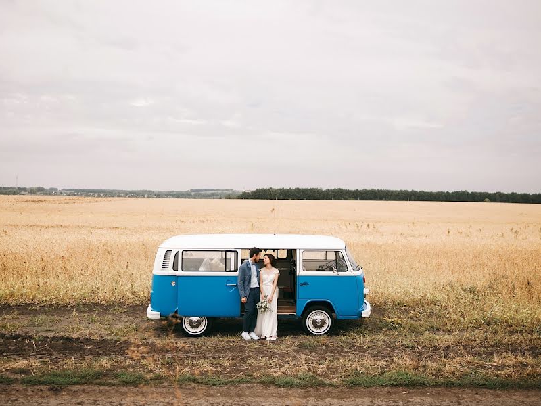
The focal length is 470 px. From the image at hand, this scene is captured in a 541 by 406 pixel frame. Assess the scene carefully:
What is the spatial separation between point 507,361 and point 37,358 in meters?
8.48

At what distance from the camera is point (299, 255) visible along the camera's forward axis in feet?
34.3

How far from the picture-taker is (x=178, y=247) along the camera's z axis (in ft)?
33.7

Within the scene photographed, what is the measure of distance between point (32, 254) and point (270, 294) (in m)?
12.0

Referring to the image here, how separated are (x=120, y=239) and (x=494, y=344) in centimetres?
1989

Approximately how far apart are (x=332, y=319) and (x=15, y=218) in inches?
1432

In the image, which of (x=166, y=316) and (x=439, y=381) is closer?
(x=439, y=381)

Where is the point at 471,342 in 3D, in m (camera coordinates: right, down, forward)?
(4.23, 2.93, 10.05)

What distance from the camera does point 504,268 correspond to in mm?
17558

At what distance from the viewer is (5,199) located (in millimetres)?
63637

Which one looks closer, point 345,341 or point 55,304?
point 345,341

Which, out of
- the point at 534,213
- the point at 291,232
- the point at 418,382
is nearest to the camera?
the point at 418,382

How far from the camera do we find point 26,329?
10.5m

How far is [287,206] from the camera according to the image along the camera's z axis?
6458cm

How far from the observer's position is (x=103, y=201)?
72.0 m

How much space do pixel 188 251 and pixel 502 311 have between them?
8263 millimetres

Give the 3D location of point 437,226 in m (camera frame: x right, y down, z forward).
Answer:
(13.76, 1.93, 39.12)

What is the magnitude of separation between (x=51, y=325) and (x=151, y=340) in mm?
2814

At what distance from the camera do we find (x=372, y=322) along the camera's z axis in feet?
38.5

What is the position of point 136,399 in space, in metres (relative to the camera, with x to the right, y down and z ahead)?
(-1.89, 2.77, 6.59)

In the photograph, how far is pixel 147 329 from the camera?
10.8 meters

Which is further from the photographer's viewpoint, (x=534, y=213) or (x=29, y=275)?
(x=534, y=213)

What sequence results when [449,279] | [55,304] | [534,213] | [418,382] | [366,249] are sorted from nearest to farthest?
1. [418,382]
2. [55,304]
3. [449,279]
4. [366,249]
5. [534,213]
